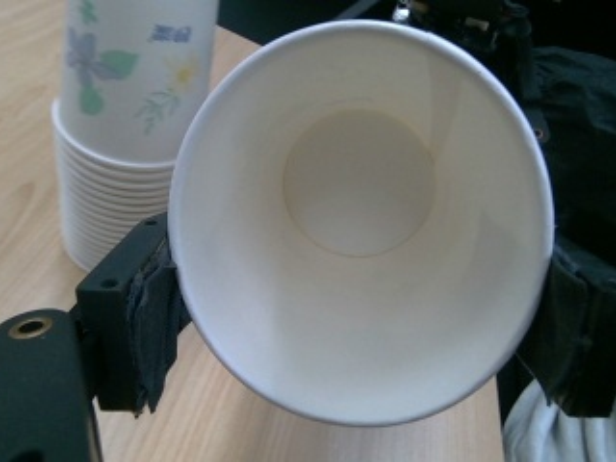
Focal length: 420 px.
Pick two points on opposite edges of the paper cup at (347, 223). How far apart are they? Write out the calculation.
True span ≈ 7.5 cm
Edge pixels: (168, 223), (551, 223)
Apparent span = 551 − 168 = 383 px
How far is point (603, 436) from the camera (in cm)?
25.8
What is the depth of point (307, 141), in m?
0.128
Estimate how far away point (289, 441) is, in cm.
22.4
